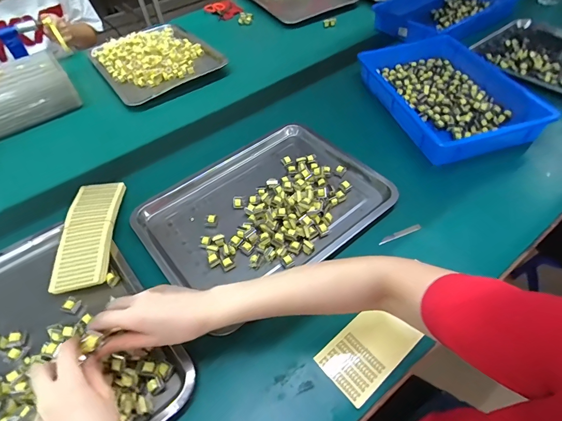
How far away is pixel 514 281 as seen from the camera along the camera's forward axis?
1.256m

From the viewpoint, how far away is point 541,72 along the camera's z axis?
78.6 centimetres

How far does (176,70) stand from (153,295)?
0.690 m

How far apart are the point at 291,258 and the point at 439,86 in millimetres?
545

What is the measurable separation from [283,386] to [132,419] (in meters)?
0.179

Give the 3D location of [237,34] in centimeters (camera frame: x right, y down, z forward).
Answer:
(-13.7, -55.9, 107.2)

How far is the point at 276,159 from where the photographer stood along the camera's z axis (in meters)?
0.678

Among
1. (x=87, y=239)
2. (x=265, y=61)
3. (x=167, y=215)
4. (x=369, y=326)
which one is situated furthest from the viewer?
(x=265, y=61)

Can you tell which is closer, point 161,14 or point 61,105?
point 61,105

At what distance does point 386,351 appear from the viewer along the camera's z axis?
1.412 feet

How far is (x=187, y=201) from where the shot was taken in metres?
0.611

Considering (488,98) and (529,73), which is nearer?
(488,98)

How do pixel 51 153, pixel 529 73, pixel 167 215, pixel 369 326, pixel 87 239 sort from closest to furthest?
pixel 369 326, pixel 87 239, pixel 167 215, pixel 529 73, pixel 51 153

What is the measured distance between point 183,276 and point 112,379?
0.516 feet

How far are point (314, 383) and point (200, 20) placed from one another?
44.92 inches

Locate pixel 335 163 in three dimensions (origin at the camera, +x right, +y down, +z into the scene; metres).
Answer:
(0.103, -0.090, 0.645)

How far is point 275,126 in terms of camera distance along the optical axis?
107.6cm

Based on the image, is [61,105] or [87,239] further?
[61,105]

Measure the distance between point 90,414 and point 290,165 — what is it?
46.9 cm

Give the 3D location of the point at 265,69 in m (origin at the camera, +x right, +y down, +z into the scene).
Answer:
(-0.052, -0.463, 1.105)

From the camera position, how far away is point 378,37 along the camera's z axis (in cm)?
95.7

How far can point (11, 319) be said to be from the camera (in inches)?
18.96

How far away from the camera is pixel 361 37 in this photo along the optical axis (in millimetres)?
986
